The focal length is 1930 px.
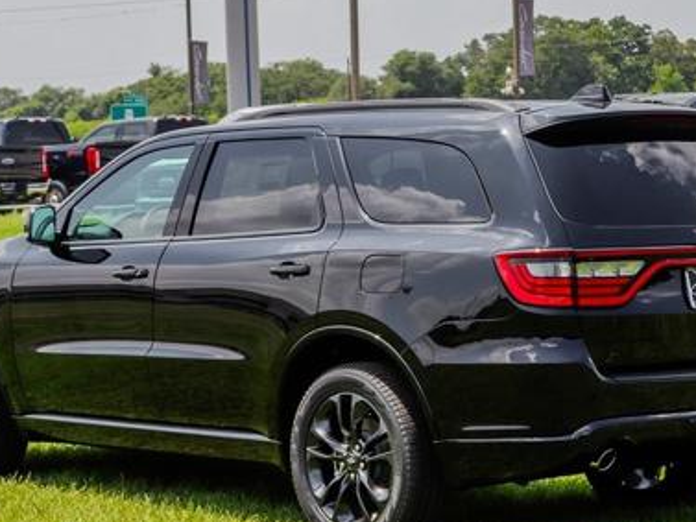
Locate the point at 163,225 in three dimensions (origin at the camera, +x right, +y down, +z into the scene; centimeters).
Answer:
(-82, -16, 856)

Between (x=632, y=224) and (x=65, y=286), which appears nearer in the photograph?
(x=632, y=224)

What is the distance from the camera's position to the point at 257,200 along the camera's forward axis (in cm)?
815

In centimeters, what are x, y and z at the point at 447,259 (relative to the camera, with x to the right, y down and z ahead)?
(37, -1, 711)

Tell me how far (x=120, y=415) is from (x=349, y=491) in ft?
5.27

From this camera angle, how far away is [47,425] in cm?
914

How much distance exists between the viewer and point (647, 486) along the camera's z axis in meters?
8.51

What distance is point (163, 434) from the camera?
27.8 ft

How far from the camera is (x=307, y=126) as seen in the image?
8055 millimetres

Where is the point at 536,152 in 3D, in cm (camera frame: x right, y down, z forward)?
(70, -41, 719)

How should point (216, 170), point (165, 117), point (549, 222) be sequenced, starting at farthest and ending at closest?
point (165, 117) > point (216, 170) > point (549, 222)

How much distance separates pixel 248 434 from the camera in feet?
26.3

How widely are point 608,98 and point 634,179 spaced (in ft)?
1.87

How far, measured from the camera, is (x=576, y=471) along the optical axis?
280 inches

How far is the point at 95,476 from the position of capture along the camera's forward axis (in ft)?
31.4

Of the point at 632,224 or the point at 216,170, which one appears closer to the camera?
the point at 632,224

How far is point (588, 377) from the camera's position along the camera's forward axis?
6.87 m

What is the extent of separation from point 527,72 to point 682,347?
175 ft

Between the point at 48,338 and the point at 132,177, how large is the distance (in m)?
0.85

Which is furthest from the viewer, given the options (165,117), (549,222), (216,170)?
(165,117)

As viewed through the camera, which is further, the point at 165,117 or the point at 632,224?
the point at 165,117

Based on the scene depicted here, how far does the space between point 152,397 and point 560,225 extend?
2.35 meters

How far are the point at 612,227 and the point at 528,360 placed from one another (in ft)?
1.94
